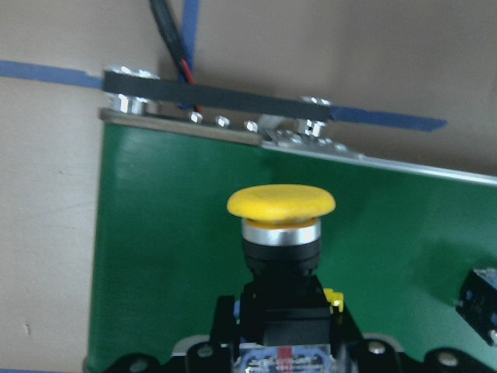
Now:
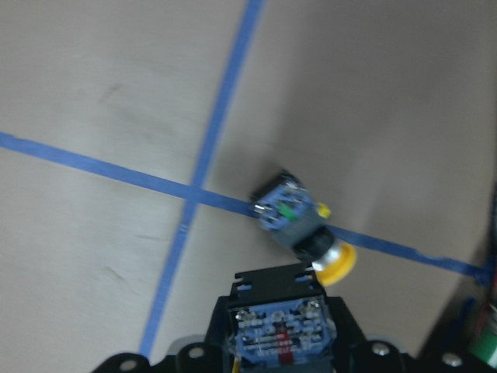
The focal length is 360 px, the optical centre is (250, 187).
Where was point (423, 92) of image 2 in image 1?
out of view
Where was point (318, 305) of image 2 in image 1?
moved
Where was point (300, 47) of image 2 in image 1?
out of view
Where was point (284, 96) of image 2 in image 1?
out of view
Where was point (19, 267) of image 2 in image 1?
out of view
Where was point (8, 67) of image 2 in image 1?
out of view
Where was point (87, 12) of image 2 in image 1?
out of view
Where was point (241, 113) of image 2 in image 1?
out of view
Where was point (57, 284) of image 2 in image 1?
out of view
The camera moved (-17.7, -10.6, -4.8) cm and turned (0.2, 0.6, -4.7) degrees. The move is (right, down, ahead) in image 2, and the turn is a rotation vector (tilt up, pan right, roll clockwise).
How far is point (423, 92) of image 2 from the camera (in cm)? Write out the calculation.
In image 1: out of view, so can't triangulate
Estimated depth ≈ 25.2 cm
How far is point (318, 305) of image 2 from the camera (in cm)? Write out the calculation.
In image 1: it moved, so can't triangulate
Estimated depth ≈ 12.3 cm
